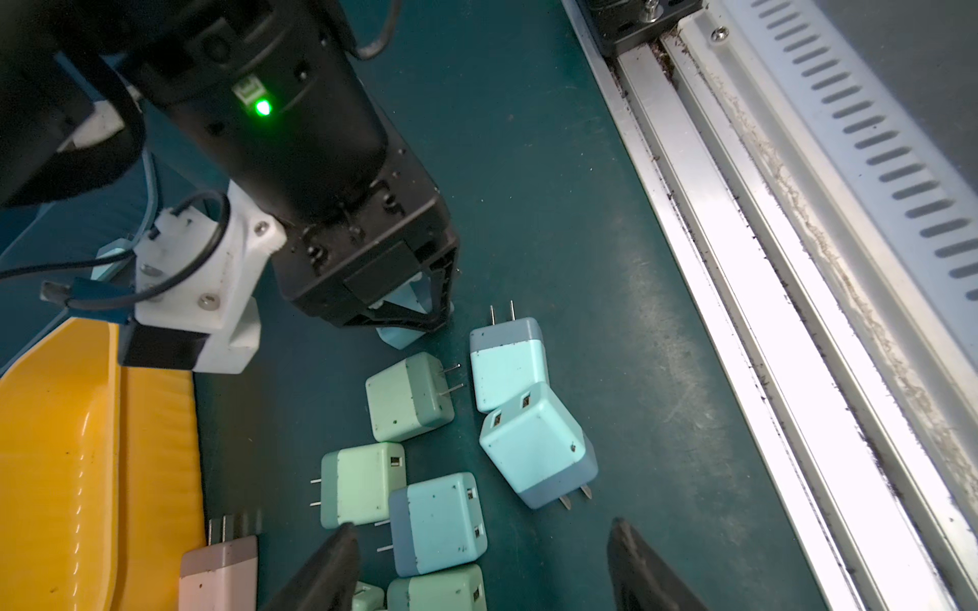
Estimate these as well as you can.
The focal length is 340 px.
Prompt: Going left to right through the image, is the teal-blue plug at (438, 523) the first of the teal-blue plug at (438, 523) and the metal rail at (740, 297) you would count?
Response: yes

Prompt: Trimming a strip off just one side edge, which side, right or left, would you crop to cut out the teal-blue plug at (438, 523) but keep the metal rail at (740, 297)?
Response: left

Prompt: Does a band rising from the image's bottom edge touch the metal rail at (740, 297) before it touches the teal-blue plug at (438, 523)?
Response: no

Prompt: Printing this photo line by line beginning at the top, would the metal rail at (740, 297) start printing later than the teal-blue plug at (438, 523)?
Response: no

